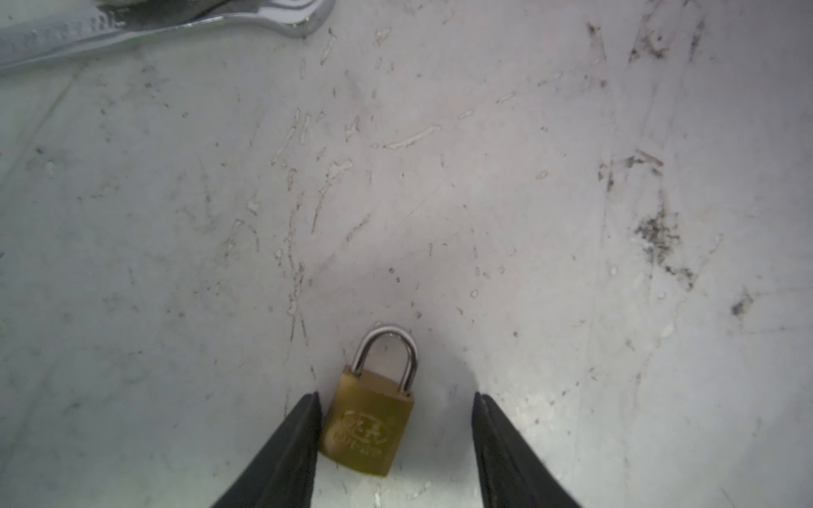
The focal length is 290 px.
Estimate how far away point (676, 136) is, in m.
0.10
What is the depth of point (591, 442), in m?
0.10
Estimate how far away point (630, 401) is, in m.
0.10
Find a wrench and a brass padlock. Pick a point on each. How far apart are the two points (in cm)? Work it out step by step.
Wrench: at (91, 28), depth: about 9.6 cm
Brass padlock: at (371, 406), depth: about 8.8 cm
Difference across the image: about 14.9 cm
Depth difference = 9.6 - 8.8 = 0.8 cm
Total distance = sqrt(difference across the image^2 + depth difference^2) = sqrt(14.9^2 + 0.8^2) = 14.9 cm
